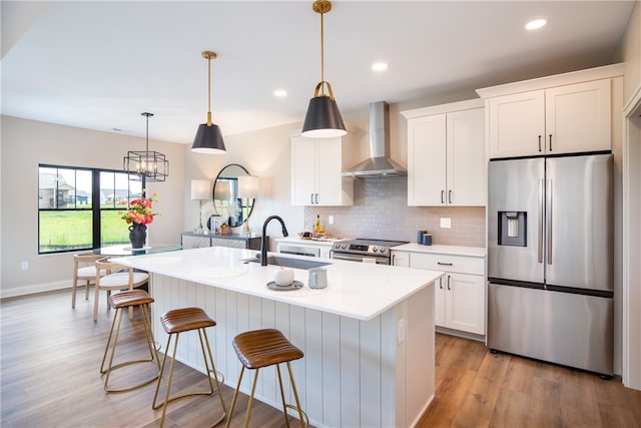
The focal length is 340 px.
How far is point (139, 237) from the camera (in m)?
4.469
